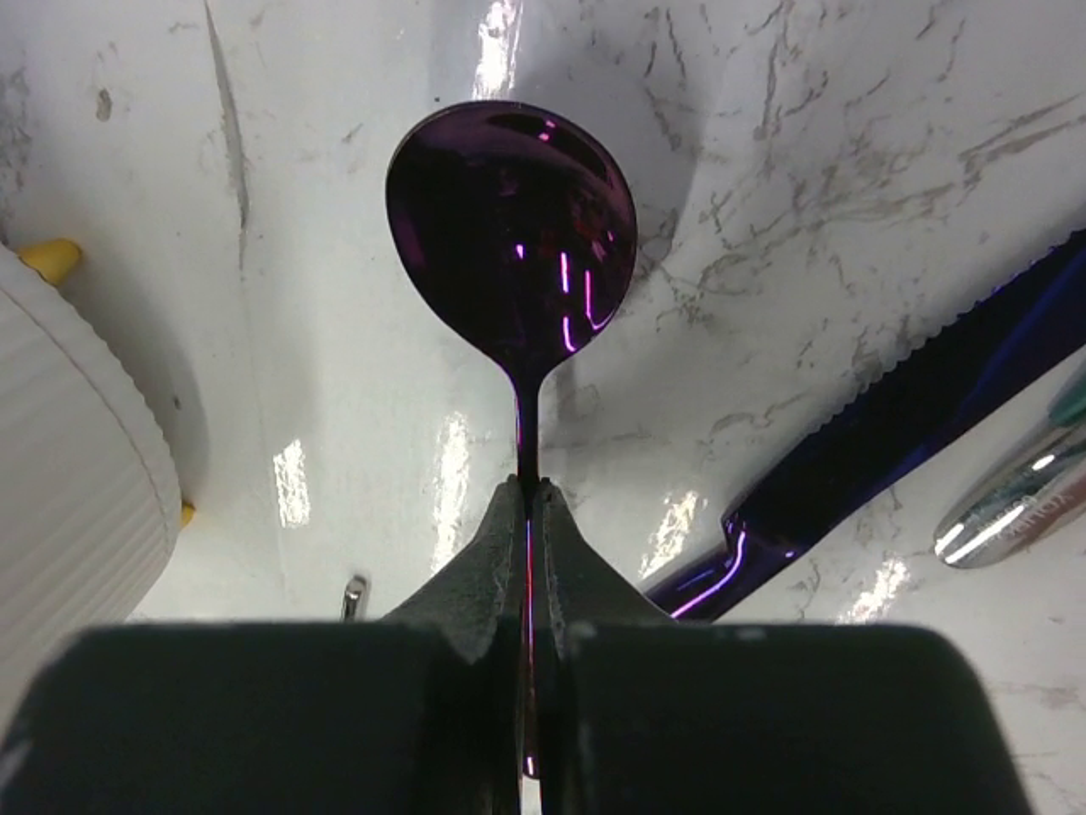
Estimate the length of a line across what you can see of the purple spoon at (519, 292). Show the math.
Actual size ≈ 3.6 cm
Edge pixels: (452, 327), (636, 234)
Size in pixels = √((636 − 452)² + (327 − 234)²) = 206 px
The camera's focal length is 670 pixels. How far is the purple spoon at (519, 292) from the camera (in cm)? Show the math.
Distance = focal length × actual size / size in pixels = 670 × 3.6 / 206 = 11.7 cm
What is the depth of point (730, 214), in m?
0.113
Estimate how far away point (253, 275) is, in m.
0.151
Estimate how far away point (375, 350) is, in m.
0.153
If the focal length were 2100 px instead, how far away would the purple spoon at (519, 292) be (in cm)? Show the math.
Distance = focal length × actual size / size in pixels = 2100 × 3.6 / 206 = 36.7 cm
